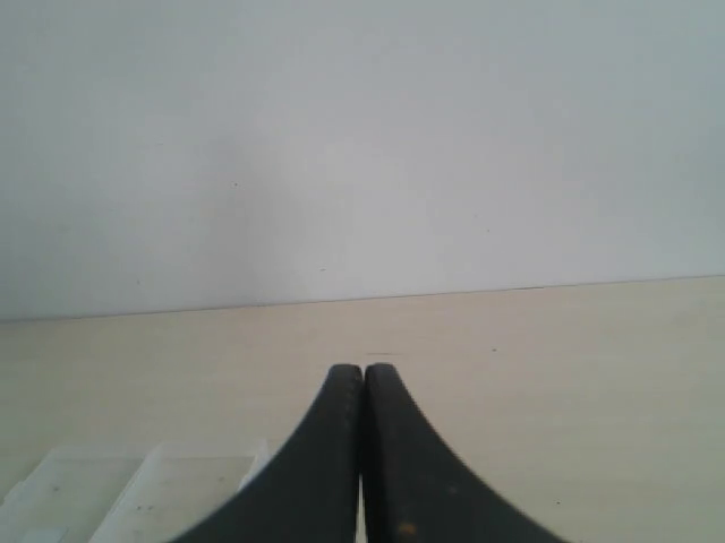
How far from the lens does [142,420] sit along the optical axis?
0.52 metres

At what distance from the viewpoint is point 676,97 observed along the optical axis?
0.57 meters

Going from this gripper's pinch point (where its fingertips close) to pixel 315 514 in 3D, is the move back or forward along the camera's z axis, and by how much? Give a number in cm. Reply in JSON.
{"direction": "back", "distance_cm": 5.4}

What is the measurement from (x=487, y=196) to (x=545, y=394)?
238 millimetres

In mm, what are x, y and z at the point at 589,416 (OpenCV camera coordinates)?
(184, 135, 453)

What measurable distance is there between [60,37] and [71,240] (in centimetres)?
24.4

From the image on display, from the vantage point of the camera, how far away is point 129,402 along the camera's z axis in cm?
54.7

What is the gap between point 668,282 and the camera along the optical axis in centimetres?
66.1

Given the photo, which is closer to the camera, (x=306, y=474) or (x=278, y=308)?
(x=306, y=474)

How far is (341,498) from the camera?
70 mm

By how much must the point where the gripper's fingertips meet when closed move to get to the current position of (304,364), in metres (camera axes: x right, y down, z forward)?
(-0.058, 0.087, 0.455)

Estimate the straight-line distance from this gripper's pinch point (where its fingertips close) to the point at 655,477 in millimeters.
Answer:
358

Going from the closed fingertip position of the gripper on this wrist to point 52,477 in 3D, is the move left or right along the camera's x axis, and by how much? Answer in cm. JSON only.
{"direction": "left", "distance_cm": 24.7}

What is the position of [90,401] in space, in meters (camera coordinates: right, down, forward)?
(-0.267, 0.150, 0.557)

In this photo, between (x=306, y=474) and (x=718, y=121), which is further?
(x=718, y=121)

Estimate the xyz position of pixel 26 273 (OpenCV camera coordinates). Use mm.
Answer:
(-437, 31, 737)

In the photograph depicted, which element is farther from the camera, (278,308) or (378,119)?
(278,308)

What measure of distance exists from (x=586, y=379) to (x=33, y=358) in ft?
1.98

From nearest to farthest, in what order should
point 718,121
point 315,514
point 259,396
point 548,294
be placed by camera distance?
point 315,514, point 259,396, point 718,121, point 548,294

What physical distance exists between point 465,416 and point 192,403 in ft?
0.83

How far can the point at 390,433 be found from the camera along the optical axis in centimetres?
8.7

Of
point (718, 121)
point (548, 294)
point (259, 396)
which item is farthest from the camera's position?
point (548, 294)

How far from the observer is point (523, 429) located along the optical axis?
447 millimetres

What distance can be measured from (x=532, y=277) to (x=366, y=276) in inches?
7.89

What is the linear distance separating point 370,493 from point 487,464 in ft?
1.15

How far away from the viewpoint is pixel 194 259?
706 mm

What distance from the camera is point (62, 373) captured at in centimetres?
61.4
